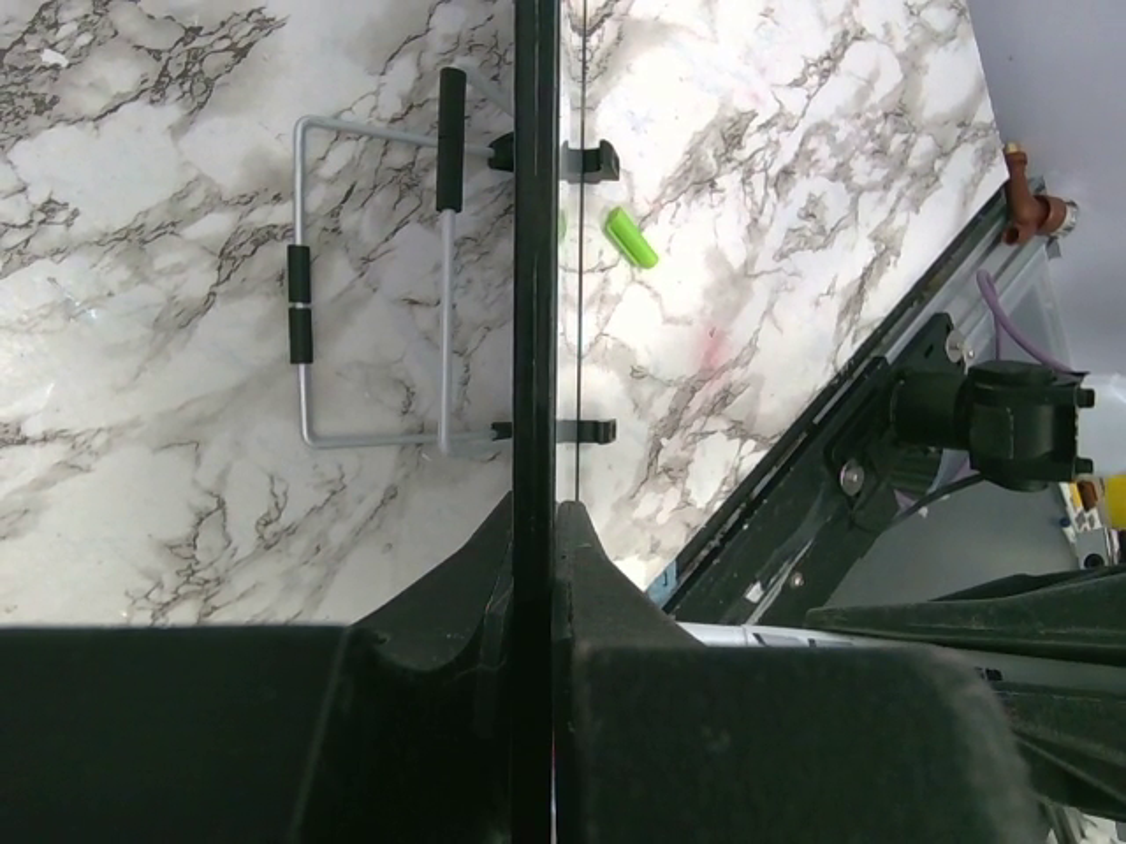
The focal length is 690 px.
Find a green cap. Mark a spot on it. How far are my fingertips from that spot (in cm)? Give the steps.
Where the fingertips would meet: at (538, 517), depth ≈ 14.9 cm
Green cap: at (632, 238), depth ≈ 41.2 cm
Forward = object depth - fingertip depth = 41.2 - 14.9 = 26.3 cm
Right of the fingertips ≈ 4.5 cm
Down from the fingertips ≈ -13.4 cm
Total distance = √(forward² + right² + down²) = √(26.3² + 4.5² + (-13.4)²) = 29.9 cm
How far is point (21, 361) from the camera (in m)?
0.268
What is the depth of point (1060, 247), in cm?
71.1
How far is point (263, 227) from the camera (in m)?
0.310
